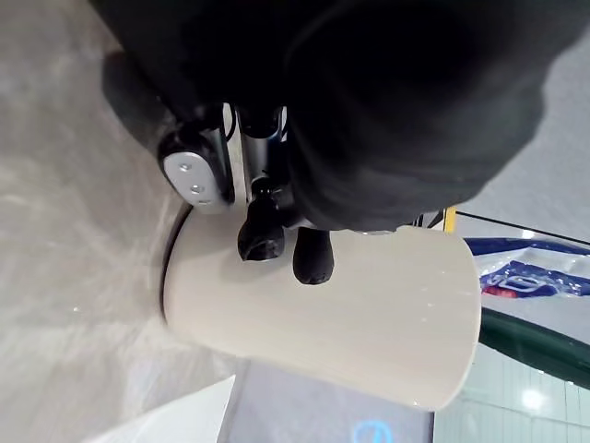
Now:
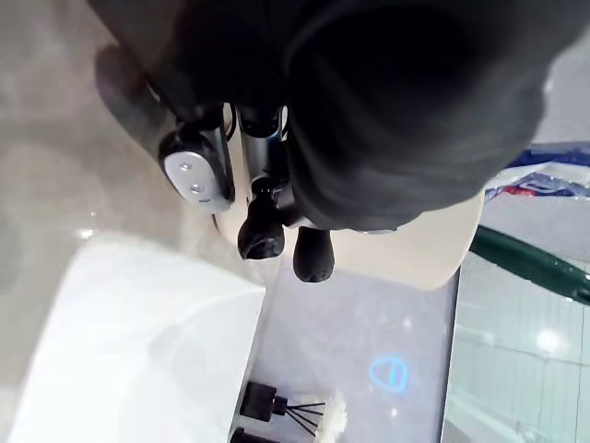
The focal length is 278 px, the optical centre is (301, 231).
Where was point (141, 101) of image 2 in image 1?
on the gripper
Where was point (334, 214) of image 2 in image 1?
on the gripper
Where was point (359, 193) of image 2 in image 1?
on the gripper
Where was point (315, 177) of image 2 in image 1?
on the gripper
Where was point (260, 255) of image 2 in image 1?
on the gripper
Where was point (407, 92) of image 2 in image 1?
on the gripper
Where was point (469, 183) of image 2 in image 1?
on the gripper
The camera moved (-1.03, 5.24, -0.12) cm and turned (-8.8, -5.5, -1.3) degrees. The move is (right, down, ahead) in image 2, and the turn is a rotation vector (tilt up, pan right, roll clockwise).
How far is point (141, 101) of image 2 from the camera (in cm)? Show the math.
In image 1: it moves with the camera, so can't triangulate
Depth ≈ 8.8 cm
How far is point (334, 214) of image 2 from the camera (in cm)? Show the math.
In image 1: it moves with the camera, so can't triangulate
Depth ≈ 7.8 cm
